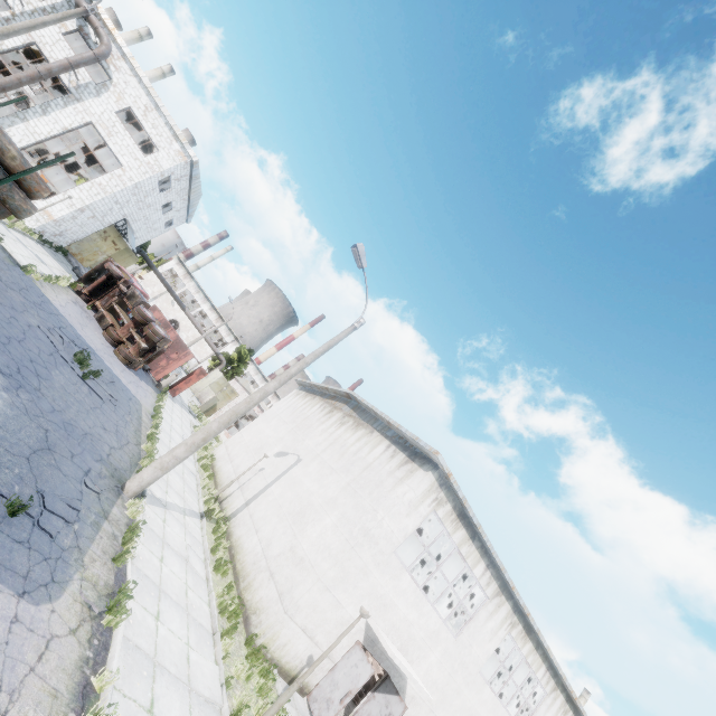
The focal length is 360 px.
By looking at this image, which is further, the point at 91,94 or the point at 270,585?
the point at 91,94

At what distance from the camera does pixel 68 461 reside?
8617mm

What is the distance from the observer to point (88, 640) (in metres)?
5.64

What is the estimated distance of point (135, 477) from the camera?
10211 mm

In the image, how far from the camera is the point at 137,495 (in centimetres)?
1027

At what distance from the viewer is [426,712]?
13.9 m

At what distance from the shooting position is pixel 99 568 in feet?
22.5

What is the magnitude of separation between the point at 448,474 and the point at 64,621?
34.4 ft

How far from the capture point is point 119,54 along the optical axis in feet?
74.2

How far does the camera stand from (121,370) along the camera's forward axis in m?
19.2

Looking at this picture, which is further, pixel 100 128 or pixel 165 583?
pixel 100 128

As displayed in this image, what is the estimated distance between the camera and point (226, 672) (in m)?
8.48

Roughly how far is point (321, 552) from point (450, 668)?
792cm

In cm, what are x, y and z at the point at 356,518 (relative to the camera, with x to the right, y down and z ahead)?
(-6, 565, 1260)

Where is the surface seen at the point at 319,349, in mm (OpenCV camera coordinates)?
(-1324, -288, 12281)

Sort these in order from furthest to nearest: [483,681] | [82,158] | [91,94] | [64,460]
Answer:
[82,158] > [91,94] > [483,681] > [64,460]

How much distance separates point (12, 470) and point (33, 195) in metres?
4.99

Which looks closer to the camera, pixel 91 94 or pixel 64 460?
pixel 64 460

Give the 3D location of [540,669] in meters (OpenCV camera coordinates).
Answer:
(8.72, 14.85, 17.06)

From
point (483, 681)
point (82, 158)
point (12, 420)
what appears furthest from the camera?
point (82, 158)

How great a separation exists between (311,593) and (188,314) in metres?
41.4

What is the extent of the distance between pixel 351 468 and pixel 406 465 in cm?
273

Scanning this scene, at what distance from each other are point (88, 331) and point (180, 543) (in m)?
13.6
